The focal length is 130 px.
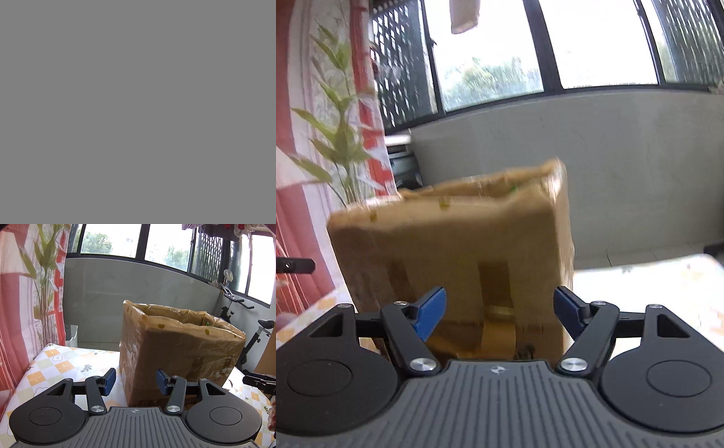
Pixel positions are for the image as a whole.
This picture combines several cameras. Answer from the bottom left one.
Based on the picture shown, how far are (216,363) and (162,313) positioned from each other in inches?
8.41

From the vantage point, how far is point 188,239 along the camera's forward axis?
51.09 inches

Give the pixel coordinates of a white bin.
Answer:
(72,336)

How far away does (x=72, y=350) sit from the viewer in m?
0.467

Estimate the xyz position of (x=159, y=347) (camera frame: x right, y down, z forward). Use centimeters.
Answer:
(3.8, 1.0, 19.8)

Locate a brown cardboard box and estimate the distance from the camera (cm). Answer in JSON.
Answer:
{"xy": [179, 351], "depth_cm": 20.7}

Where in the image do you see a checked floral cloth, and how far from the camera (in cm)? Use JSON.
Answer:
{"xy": [57, 363], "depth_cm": 37.6}

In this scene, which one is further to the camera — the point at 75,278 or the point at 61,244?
the point at 75,278

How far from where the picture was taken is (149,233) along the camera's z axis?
1.188m

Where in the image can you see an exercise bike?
[251, 344]

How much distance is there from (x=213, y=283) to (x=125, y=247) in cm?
139.6

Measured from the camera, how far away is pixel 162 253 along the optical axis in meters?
1.361

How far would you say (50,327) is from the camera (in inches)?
20.85

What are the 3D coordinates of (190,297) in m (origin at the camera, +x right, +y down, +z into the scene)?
(0.761, -0.594, 1.591)

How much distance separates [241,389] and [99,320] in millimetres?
1425

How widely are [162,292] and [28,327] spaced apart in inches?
56.31

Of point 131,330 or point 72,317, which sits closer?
point 131,330

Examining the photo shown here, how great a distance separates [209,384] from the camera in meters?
0.083

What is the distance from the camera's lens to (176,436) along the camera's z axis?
0.041 m

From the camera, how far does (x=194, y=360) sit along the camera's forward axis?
8.81 inches
